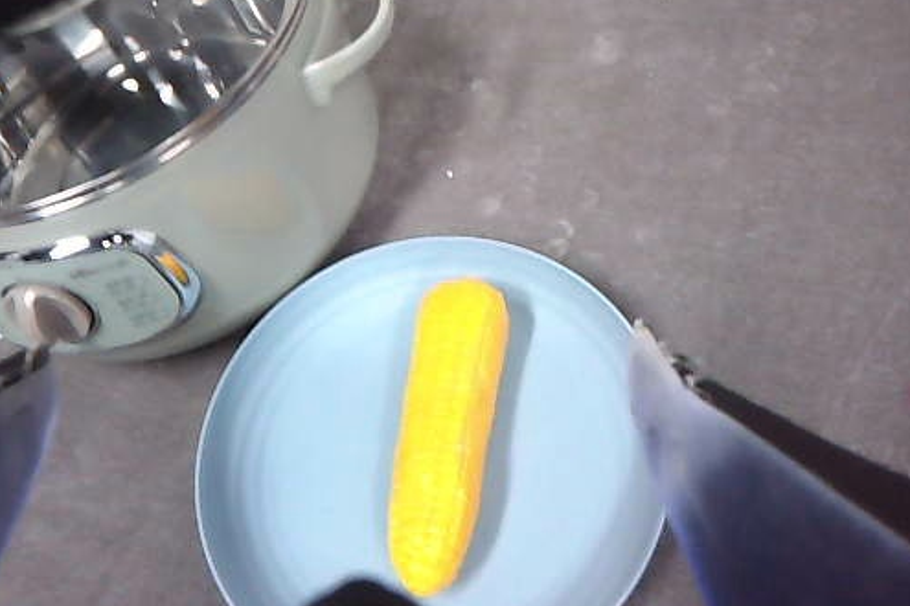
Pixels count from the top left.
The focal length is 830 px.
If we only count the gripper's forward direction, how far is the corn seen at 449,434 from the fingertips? 16 centimetres
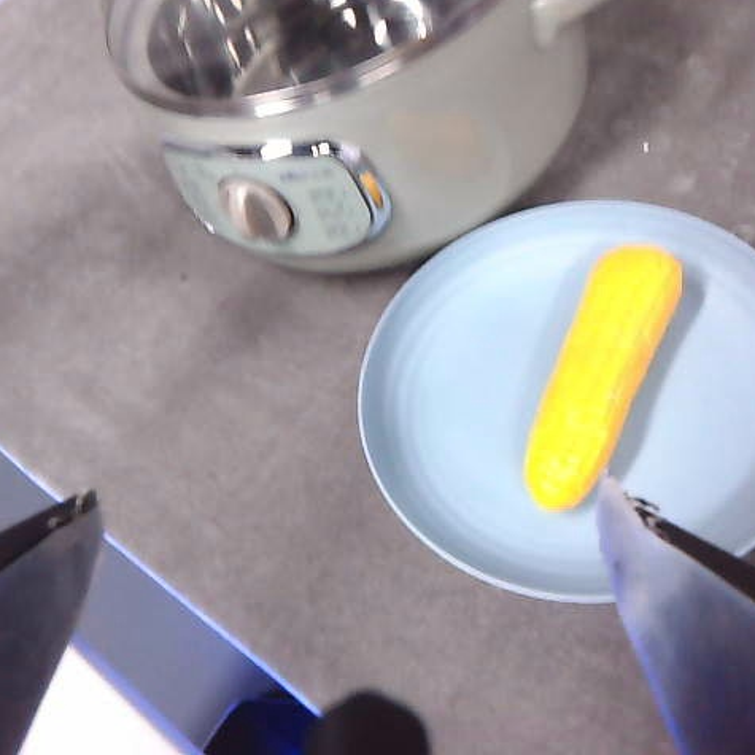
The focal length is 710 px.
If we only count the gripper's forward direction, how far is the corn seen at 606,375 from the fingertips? 17 centimetres
